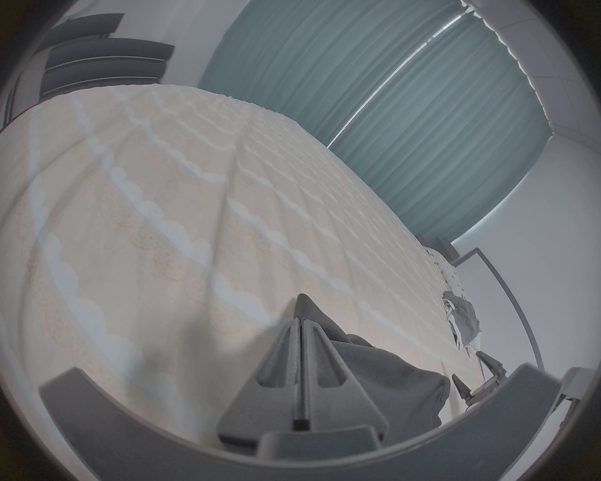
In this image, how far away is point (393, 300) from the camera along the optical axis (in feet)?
0.837

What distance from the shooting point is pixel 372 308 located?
0.200 metres

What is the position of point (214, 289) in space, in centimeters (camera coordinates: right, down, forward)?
(-5.5, 3.2, 9.6)

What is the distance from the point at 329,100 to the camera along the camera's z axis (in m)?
1.113

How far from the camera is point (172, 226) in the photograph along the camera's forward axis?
99 mm

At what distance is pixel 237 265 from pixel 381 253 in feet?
1.080

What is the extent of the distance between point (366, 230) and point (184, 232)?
368 millimetres

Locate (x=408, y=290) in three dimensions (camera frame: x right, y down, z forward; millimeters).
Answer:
(262, 120, 337)

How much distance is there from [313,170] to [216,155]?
27.5 centimetres

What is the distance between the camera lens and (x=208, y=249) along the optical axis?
108 millimetres

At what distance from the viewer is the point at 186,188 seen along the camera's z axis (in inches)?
4.90

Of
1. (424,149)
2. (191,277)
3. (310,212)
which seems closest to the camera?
(191,277)

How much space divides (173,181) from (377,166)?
1.585m

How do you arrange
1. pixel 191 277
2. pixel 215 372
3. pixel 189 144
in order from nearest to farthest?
pixel 215 372 → pixel 191 277 → pixel 189 144

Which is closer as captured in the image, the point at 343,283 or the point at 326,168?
the point at 343,283

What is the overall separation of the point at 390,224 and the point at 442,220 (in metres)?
1.291

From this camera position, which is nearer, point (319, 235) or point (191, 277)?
point (191, 277)

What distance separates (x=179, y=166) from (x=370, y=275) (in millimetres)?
296

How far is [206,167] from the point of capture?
0.513ft

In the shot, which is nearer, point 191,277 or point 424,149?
point 191,277

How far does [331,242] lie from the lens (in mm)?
230

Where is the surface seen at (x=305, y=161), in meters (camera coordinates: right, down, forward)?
(0.017, -0.223, 0.427)

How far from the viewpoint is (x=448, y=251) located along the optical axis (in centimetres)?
133.8
